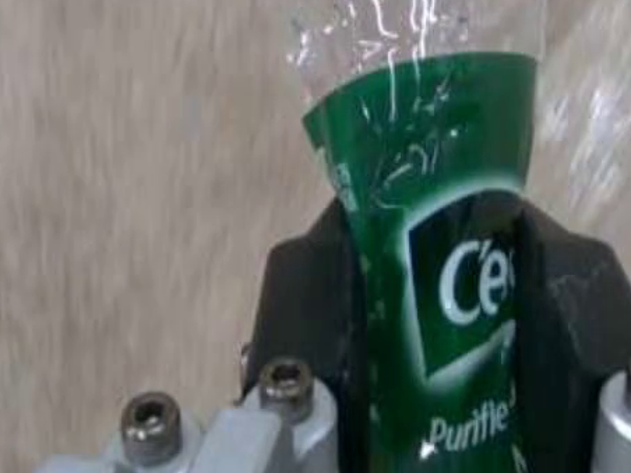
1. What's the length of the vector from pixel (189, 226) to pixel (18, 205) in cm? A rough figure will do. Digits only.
9
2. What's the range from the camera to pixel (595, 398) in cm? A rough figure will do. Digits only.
9
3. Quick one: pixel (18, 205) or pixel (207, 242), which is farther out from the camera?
pixel (18, 205)
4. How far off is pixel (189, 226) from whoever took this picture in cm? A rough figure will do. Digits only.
27
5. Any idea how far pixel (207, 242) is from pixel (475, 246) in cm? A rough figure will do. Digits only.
18
